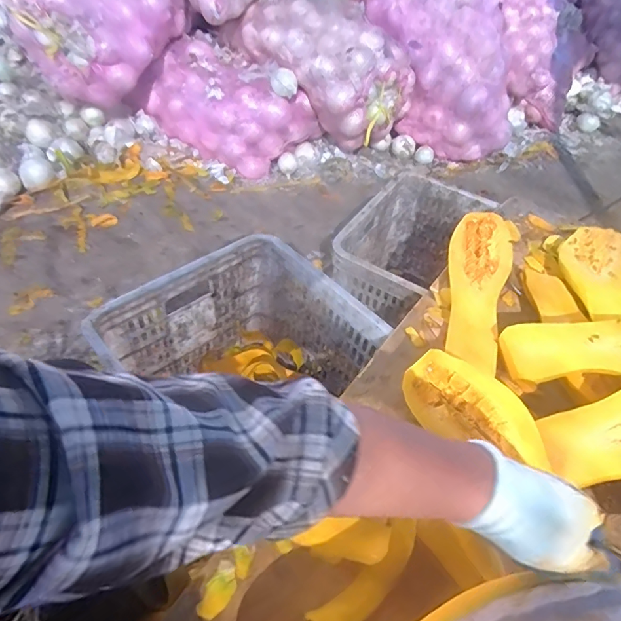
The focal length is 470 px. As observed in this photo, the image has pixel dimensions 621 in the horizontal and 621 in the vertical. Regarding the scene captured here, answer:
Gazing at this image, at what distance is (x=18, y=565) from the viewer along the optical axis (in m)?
0.17

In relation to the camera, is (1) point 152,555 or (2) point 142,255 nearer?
(1) point 152,555

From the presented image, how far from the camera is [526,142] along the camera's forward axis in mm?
1888

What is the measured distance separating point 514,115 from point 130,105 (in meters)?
1.52

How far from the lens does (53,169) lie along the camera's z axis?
1.42m

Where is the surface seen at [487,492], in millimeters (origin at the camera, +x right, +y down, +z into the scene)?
(117, 120, 309)

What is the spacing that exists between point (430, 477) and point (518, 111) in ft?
6.82

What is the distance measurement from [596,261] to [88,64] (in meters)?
1.42

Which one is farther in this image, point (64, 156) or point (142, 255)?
point (64, 156)

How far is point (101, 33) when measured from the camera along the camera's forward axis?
4.465ft

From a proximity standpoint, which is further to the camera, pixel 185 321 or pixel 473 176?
pixel 473 176

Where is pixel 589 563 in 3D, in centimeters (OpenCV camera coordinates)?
(19.7, 17.8, 33.0)

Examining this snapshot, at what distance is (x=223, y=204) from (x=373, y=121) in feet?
1.82

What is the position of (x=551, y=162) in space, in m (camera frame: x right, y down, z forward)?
(0.933, -0.571, 1.812)

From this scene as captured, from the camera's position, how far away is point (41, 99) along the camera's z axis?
145.6 centimetres

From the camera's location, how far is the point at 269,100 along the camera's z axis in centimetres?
148.5

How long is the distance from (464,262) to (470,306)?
0.11 m

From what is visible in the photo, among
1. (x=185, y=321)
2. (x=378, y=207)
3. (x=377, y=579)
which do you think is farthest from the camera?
(x=378, y=207)

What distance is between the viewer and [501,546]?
12.65 inches

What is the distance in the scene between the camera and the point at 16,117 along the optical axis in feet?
4.79

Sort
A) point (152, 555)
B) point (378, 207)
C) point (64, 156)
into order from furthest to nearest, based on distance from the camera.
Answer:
1. point (64, 156)
2. point (378, 207)
3. point (152, 555)

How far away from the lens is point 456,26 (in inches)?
60.45

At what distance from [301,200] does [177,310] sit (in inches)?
31.59
